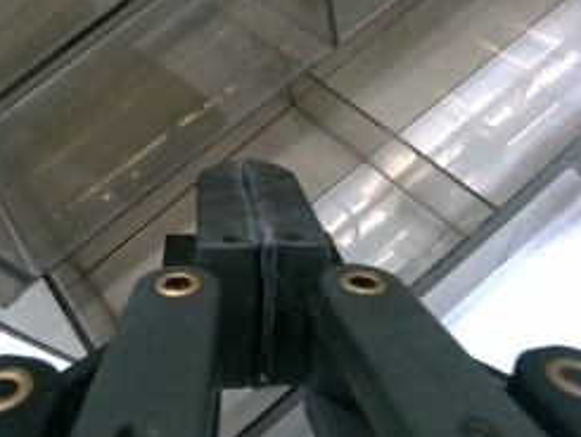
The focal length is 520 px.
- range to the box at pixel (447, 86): 13.7 centimetres.
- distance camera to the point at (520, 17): 14.4 centimetres.
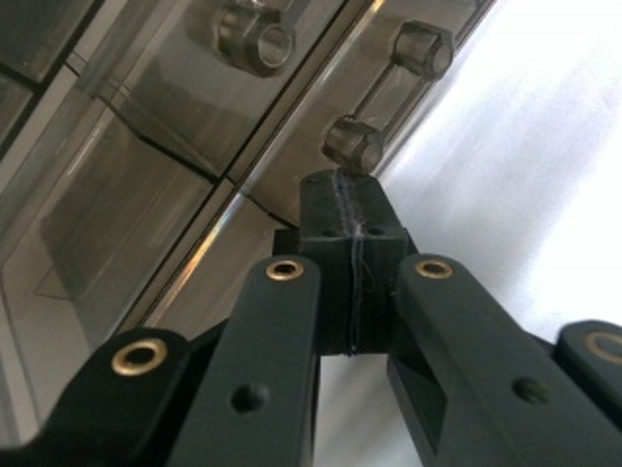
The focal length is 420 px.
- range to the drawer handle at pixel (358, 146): 9.2 centimetres.
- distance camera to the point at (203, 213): 8.4 centimetres.
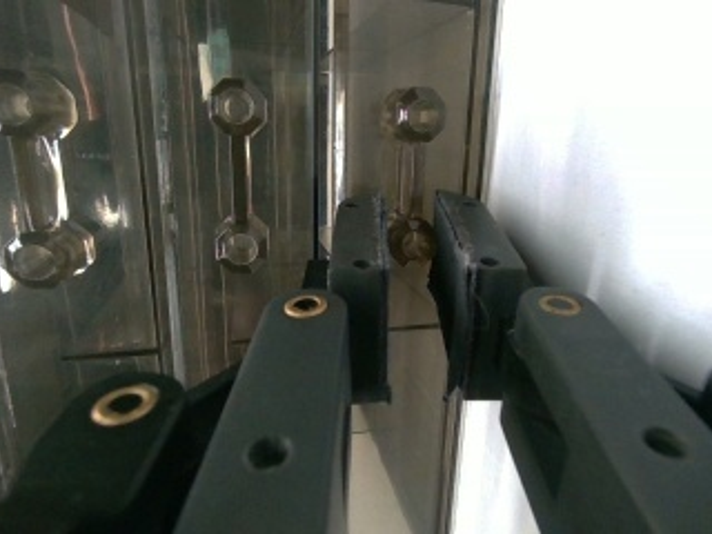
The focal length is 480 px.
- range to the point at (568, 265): 8.0 centimetres.
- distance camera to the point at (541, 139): 8.6 centimetres.
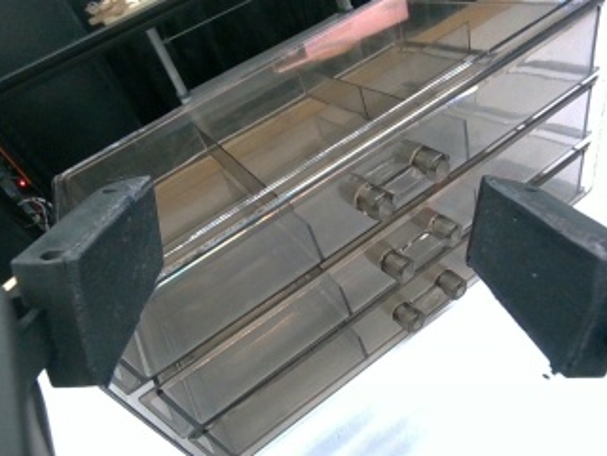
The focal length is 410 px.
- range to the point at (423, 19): 23.8 centimetres.
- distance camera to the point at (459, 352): 18.2 centimetres.
